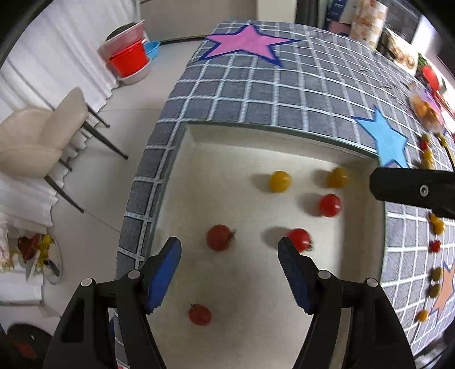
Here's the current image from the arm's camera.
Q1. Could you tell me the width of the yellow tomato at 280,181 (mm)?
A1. 21 mm

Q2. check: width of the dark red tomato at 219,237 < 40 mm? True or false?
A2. true

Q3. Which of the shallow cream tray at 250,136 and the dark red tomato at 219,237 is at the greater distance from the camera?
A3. the shallow cream tray

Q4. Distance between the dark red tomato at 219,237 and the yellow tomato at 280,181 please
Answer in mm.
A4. 71 mm

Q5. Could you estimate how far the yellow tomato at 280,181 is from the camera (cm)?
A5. 15.0 cm

